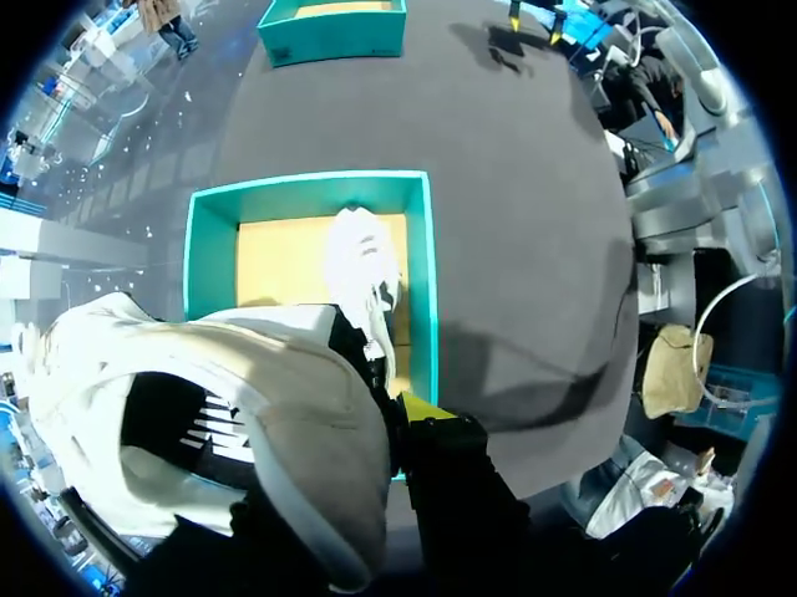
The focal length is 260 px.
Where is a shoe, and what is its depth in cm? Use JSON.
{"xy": [364, 274], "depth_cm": 32.1}
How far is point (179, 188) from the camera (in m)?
0.374
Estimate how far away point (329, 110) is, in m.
0.402
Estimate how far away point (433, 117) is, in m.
0.419
